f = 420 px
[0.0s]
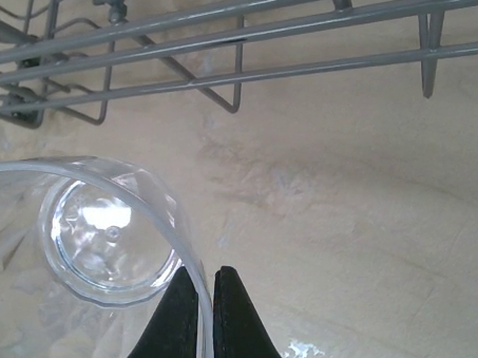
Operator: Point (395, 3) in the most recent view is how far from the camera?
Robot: 127 millimetres
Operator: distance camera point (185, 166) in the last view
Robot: 309 millimetres
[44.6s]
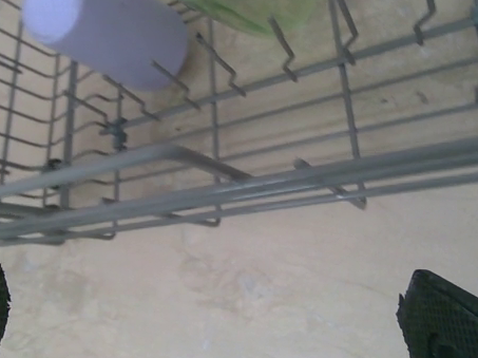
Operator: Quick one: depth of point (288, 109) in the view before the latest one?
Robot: 287 millimetres
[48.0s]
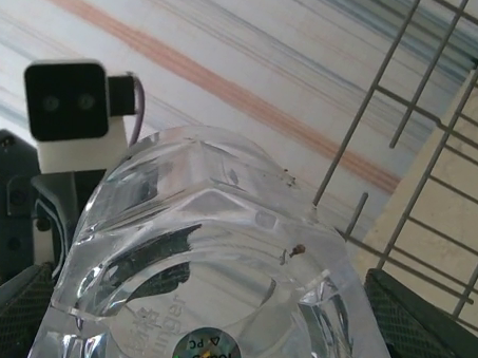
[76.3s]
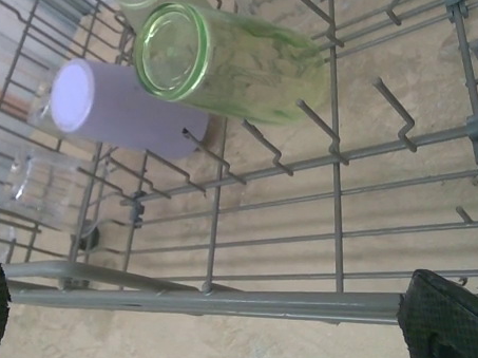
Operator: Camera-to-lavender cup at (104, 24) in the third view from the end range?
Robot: 287 millimetres
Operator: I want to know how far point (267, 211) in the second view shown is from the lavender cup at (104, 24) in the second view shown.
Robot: 191 millimetres
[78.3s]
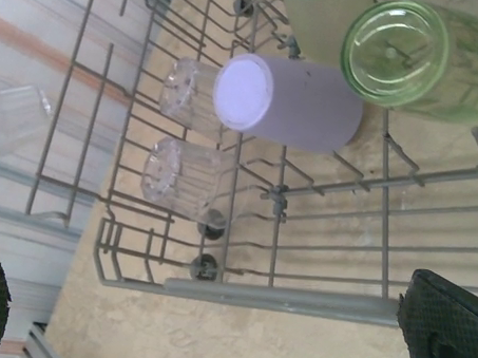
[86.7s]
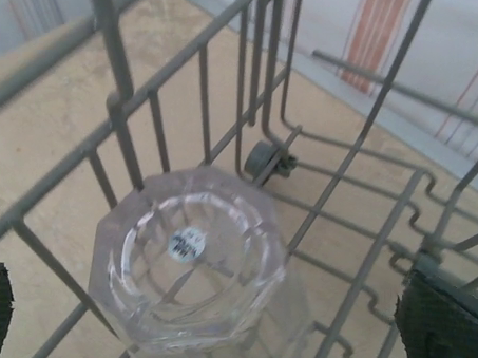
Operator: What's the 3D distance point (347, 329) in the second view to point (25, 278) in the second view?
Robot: 360 millimetres
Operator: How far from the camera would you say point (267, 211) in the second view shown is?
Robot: 344 millimetres
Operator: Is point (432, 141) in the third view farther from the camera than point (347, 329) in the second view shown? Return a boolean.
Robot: true
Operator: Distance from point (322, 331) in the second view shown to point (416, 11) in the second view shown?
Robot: 247 millimetres
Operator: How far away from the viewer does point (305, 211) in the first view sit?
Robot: 272 millimetres
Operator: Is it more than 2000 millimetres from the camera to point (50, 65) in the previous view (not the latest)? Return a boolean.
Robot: false
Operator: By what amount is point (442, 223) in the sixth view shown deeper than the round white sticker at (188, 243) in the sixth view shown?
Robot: 116 millimetres
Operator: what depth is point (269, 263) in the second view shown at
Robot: 335 millimetres
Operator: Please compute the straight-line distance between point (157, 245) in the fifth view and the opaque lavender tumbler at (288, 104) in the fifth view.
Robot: 353 millimetres
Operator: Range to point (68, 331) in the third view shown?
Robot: 80 millimetres
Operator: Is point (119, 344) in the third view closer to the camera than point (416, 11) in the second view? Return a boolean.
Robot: true
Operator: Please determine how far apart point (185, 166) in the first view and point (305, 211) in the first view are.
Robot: 95 millimetres
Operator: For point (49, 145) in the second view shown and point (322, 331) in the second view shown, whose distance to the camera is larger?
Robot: point (49, 145) in the second view shown
